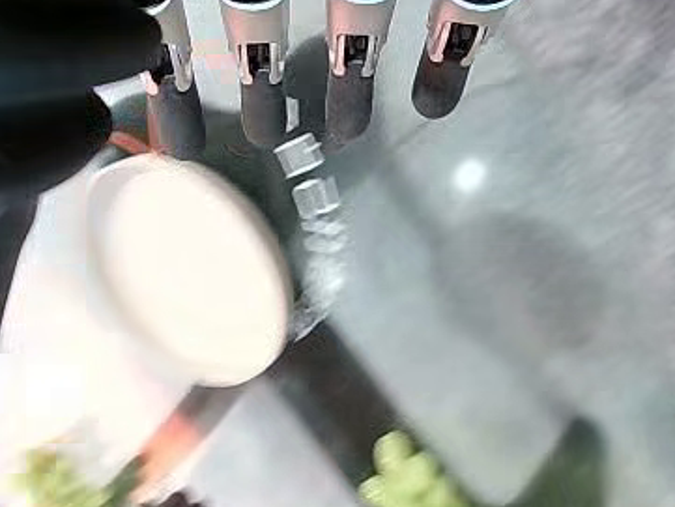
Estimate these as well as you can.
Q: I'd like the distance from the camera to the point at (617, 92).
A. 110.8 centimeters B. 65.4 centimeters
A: B.
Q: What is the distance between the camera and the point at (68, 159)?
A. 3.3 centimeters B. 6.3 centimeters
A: B.
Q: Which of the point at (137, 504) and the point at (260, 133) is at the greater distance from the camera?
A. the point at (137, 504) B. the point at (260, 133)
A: A.
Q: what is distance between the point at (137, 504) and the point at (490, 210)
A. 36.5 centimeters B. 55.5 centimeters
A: B.
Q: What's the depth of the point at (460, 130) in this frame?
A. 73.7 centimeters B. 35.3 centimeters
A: A.
